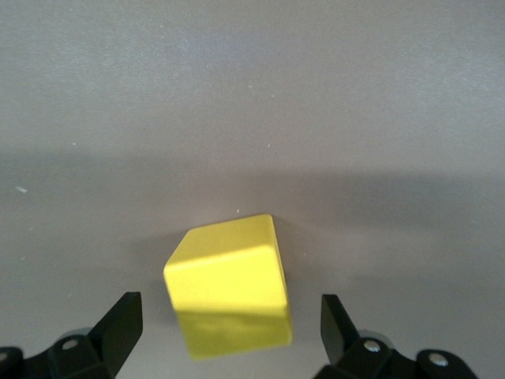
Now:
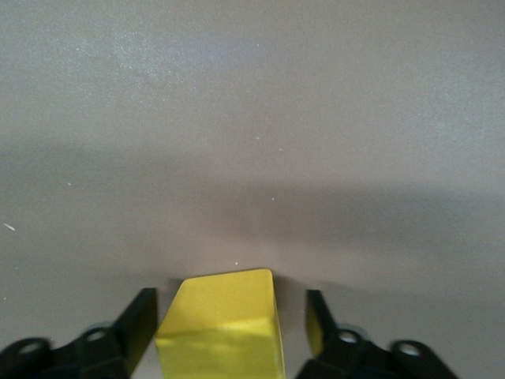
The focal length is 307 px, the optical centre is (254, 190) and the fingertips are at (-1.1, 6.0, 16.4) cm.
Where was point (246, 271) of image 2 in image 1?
[247, 217]
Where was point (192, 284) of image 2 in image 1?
[196, 233]
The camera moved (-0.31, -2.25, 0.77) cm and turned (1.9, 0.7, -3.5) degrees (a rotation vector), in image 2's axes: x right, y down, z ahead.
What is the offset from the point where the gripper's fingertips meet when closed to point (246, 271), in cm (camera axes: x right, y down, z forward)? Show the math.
Match in image 1: (247, 217)
Lens distortion: small
Without the rotation = (247, 217) rotated by (-1.9, -0.7, 3.5) degrees = (241, 227)
Shift in y = 227 - 271 = -44 px
Pixels from centre = 227 - 190 = 37 px
Depth = (focal length × move down - pixels from centre × move ahead) / shift = (307 × (-2.25) - 37 × 0.77) / (-44) = (-690.75 - 28.49) / (-44) = -719.24 / (-44) = 16.3 cm
Right of the camera = (x - centre x) × depth / focal length = (246 - 254) × 16.3 / 307 = -0.4 cm
Down from the camera = (y - centre y) × depth / focal length = (271 - 190) × 16.3 / 307 = 4.3 cm
Offset = (right, down, depth) - fingertips = (-0.4, 4.3, 16.3) - (-1.1, 6.0, 16.4) = (0.7, -1.7, -0.1) cm
If I closed now, would that point be between the fingertips? maybe
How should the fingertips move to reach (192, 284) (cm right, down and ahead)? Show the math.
Match in image 1: (196, 233)
Lens distortion: small
Without the rotation = (196, 233) rotated by (-1.9, -0.7, 3.5) degrees = (189, 240)
Shift in y = 240 - 284 = -44 px
Pixels from centre = 240 - 190 = 50 px
Depth = (focal length × move down - pixels from centre × move ahead) / shift = (307 × (-2.25) - 50 × 0.77) / (-44) = (-690.75 - 38.5) / (-44) = -729.25 / (-44) = 16.6 cm
Right of the camera = (x - centre x) × depth / focal length = (192 - 254) × 16.6 / 307 = -3.4 cm
Down from the camera = (y - centre y) × depth / focal length = (284 - 190) × 16.6 / 307 = 5.1 cm
Offset = (right, down, depth) - fingertips = (-3.4, 5.1, 16.6) - (-1.1, 6.0, 16.4) = (-2.3, -0.9, 0.2) cm
If I closed now, would that point be between the fingertips? maybe
